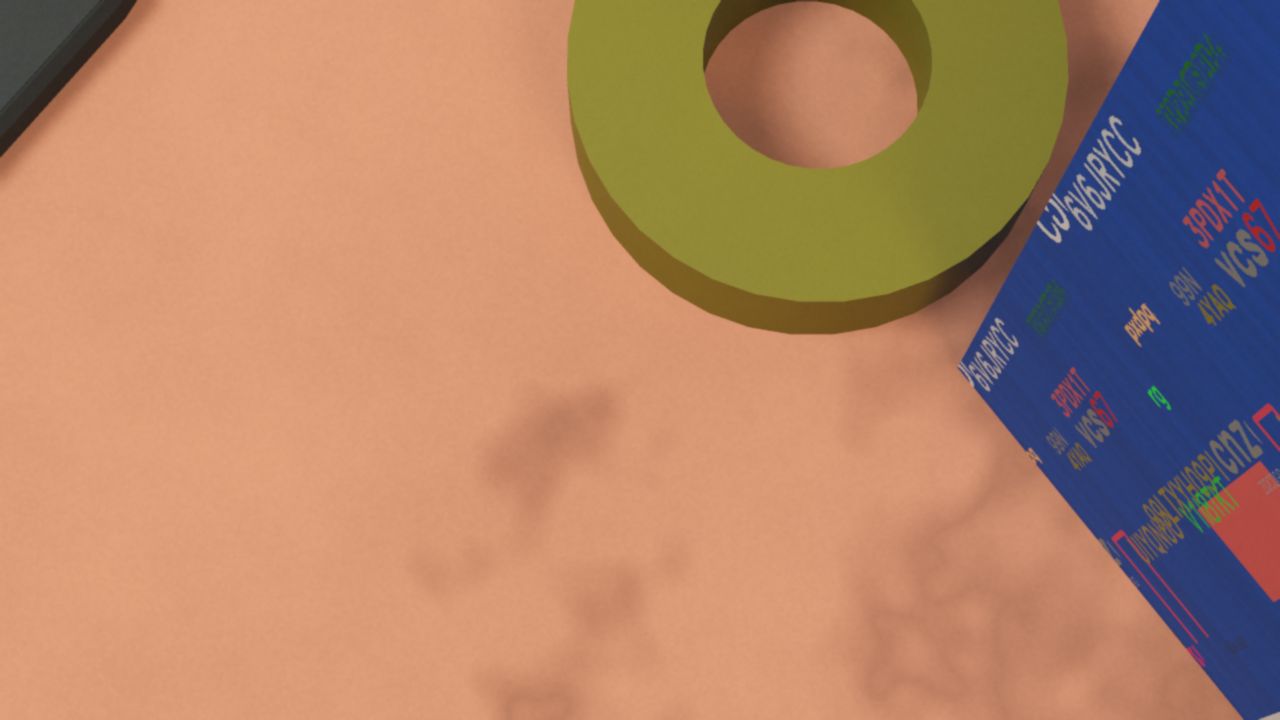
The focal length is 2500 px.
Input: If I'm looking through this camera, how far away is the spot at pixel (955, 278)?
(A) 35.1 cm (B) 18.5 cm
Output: A
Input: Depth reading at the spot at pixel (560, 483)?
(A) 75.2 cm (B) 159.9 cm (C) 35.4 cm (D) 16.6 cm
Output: C
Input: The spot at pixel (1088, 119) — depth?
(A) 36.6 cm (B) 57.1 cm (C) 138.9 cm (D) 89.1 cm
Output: A
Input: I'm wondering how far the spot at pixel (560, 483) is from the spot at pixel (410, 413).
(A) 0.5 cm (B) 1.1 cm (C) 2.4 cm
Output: C
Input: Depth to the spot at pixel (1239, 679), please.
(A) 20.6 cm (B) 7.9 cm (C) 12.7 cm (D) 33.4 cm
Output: D
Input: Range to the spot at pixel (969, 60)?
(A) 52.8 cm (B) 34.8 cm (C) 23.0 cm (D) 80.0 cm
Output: B
